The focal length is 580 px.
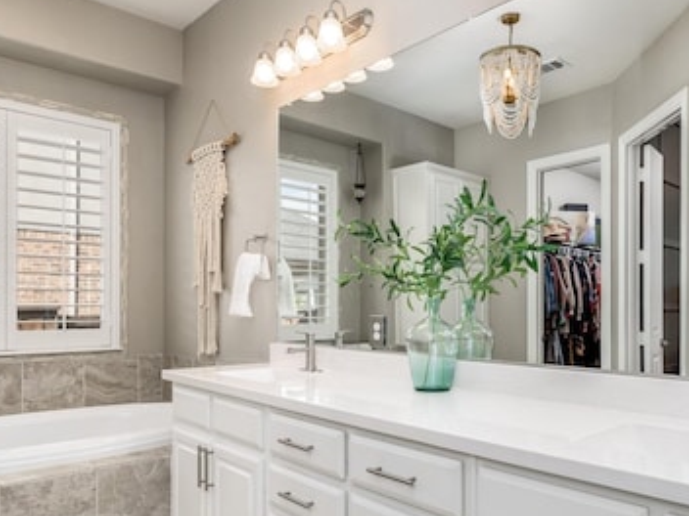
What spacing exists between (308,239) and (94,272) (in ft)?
5.50

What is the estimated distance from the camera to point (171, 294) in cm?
387

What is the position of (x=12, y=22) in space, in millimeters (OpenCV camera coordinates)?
(-1652, -1180, 3252)

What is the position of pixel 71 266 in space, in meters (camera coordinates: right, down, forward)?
(-1.58, 0.07, 3.62)

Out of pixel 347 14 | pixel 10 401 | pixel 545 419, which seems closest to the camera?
pixel 545 419

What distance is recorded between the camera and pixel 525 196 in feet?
5.82

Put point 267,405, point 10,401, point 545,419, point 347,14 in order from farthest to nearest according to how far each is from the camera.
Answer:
point 10,401 > point 347,14 > point 267,405 > point 545,419

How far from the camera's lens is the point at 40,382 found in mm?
3436

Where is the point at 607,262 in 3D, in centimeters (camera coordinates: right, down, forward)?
(74, 1, 156)

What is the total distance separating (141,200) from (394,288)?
230cm

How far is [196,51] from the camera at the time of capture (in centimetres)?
369

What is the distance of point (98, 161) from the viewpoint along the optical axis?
3.78 metres

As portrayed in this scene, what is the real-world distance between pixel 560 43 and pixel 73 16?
279cm

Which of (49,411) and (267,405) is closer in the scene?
(267,405)

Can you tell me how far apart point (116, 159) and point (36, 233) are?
0.66 metres

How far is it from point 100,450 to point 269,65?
1.88 m

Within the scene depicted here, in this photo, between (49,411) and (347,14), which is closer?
(347,14)

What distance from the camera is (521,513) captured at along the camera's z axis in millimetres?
1076

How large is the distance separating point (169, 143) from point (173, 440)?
7.07 feet

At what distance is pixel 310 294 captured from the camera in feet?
8.79

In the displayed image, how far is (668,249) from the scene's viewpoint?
1418mm

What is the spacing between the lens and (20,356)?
3.40m
